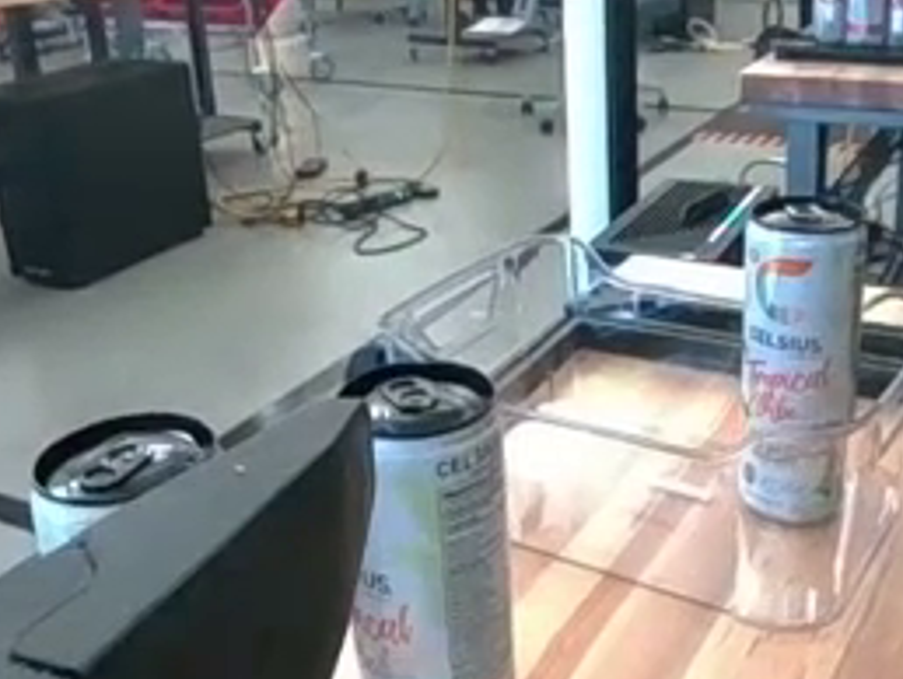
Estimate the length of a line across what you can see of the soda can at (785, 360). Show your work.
Actual size ≈ 4.9 cm
Endpoints: (745, 359), (857, 364)
Size in the image = √((857 − 745)² + (364 − 359)²) = 112 px
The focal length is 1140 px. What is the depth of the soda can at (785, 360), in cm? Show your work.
Distance from the camera = focal length × actual size / size in the image = 1140 × 4.9 / 112 = 49.9 cm
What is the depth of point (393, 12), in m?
5.494
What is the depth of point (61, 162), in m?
3.260
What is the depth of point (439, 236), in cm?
370.9
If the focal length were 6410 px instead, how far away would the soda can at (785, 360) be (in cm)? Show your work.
Distance from the camera = focal length × actual size / size in the image = 6410 × 4.9 / 112 = 280.4 cm
